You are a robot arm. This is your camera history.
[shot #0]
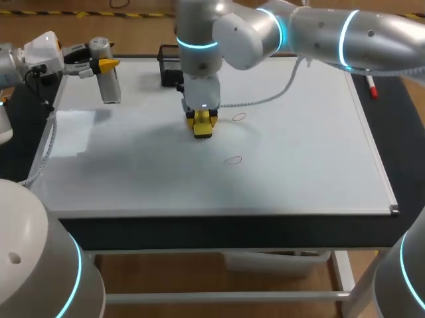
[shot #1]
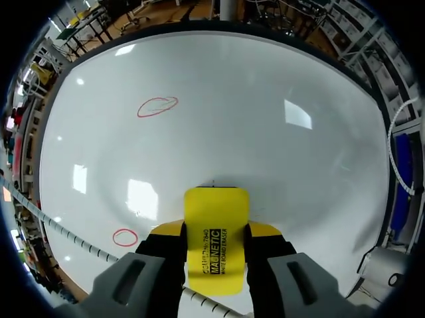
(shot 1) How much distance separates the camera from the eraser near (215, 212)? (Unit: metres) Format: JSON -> {"estimate_m": 0.094}
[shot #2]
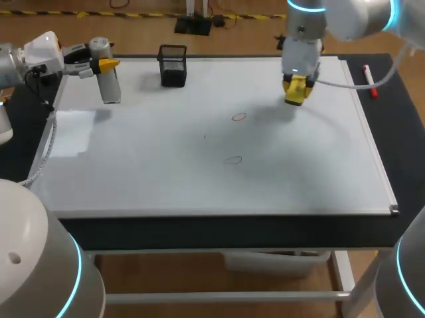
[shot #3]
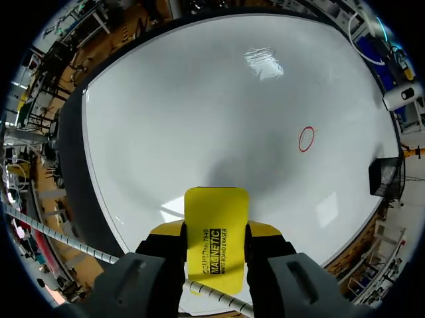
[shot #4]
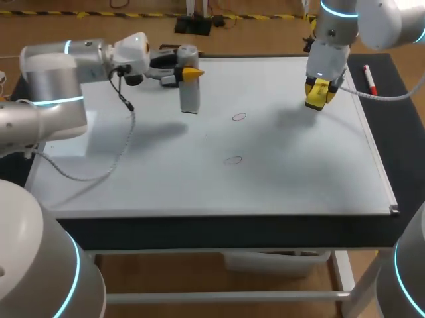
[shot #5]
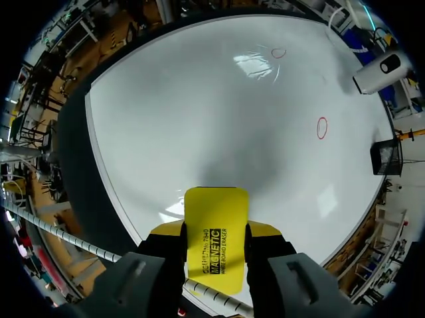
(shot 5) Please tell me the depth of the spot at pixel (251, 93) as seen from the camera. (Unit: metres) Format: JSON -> {"estimate_m": 0.179}
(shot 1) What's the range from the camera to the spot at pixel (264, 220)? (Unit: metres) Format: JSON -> {"estimate_m": 0.127}
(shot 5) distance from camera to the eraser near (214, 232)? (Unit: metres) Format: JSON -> {"estimate_m": 0.089}
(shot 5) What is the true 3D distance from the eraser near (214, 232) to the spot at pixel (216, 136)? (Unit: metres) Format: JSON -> {"estimate_m": 0.119}
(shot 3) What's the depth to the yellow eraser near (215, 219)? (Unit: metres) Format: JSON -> {"estimate_m": 0.091}
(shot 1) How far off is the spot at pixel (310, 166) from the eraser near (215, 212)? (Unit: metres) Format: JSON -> {"estimate_m": 0.117}
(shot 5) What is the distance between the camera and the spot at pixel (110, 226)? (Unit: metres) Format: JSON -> {"estimate_m": 0.165}
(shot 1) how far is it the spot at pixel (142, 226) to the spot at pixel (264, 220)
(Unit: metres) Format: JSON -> {"estimate_m": 0.130}
